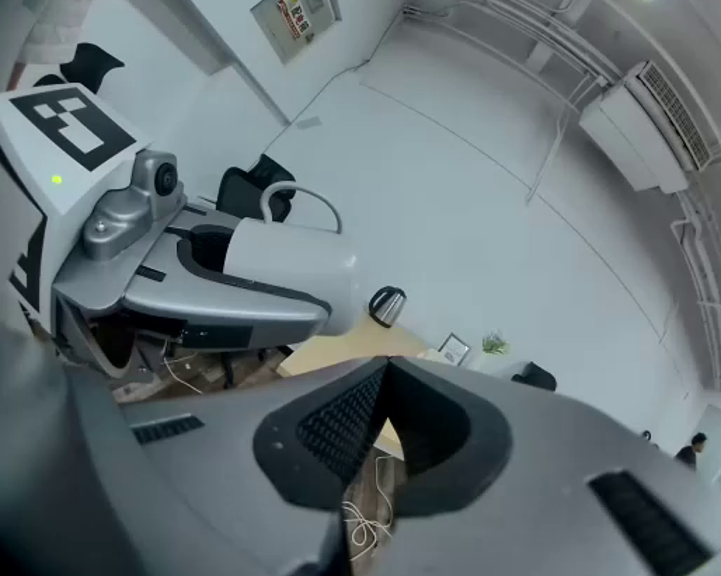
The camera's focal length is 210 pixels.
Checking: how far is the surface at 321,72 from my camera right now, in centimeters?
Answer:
110.8 centimeters
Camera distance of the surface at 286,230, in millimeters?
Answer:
137 millimeters
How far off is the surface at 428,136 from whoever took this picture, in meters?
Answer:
1.266 meters
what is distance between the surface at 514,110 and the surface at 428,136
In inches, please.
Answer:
32.9 inches
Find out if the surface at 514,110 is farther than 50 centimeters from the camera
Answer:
yes
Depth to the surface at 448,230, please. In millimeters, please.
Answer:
1334 millimeters
